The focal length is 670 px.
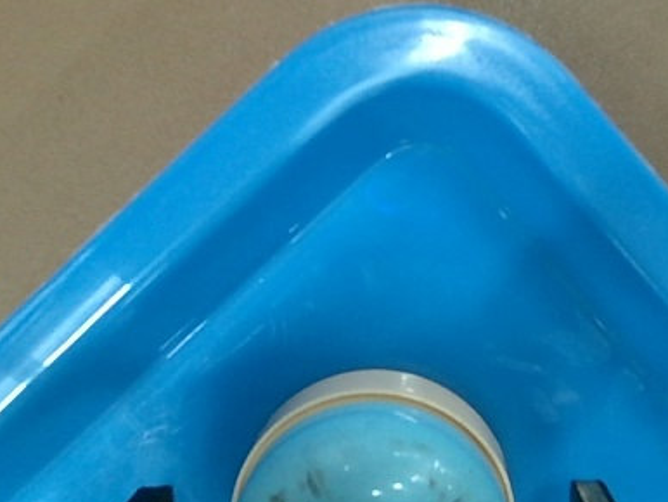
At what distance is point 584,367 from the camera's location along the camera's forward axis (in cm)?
14.9

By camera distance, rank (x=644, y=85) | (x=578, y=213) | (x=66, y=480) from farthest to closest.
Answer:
1. (x=66, y=480)
2. (x=644, y=85)
3. (x=578, y=213)

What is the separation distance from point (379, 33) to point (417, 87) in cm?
1.2

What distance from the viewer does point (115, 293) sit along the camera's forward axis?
127 mm

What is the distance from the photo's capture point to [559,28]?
0.481 feet

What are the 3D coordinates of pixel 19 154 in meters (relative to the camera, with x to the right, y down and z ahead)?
(-0.072, -0.022, 0.165)

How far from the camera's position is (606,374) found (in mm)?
149

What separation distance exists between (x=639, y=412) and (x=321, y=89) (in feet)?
0.34

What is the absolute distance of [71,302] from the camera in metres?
0.13

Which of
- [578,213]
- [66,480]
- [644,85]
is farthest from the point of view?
[66,480]

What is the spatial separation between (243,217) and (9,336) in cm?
4.7

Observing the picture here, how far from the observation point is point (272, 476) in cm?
13.0

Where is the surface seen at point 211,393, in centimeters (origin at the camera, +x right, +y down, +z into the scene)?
(-2.8, 3.3, 16.1)

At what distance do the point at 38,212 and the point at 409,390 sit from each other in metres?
0.10

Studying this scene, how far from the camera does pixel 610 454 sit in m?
0.15

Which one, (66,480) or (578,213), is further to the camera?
(66,480)

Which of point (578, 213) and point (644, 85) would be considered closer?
point (578, 213)

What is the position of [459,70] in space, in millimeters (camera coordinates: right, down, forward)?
(23, -33, 119)

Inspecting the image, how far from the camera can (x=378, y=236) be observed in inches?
5.98

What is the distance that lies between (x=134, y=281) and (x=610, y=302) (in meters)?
0.10

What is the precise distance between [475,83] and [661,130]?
0.06m

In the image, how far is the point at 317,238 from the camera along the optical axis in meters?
0.15

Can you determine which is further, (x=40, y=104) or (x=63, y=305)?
(x=40, y=104)
